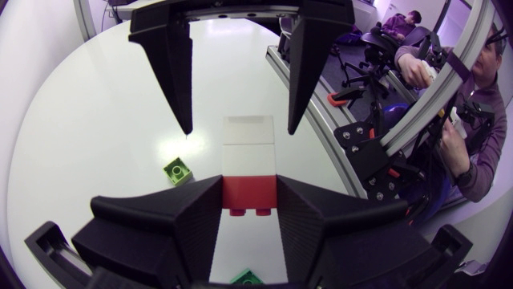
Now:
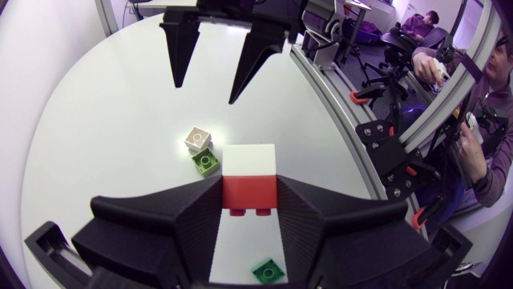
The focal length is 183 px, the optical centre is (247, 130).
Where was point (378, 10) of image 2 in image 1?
[359, 11]
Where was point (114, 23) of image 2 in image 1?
[92, 28]
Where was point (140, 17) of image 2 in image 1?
[119, 20]
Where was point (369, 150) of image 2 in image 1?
[348, 154]
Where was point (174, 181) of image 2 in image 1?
[147, 192]
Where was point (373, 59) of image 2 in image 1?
[352, 59]
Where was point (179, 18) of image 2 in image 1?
moved
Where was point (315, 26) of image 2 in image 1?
[291, 27]
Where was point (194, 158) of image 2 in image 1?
[165, 169]
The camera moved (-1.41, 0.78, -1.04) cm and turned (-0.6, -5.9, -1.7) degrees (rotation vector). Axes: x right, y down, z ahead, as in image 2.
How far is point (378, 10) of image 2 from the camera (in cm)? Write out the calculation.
Same point in image 1: (359, 11)
Lens distortion: too large to triangulate
Depth ≈ 217.9 cm
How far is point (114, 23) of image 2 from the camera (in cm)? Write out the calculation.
Same point in image 1: (92, 28)
Lens distortion: too large to triangulate
Depth ≈ 56.0 cm
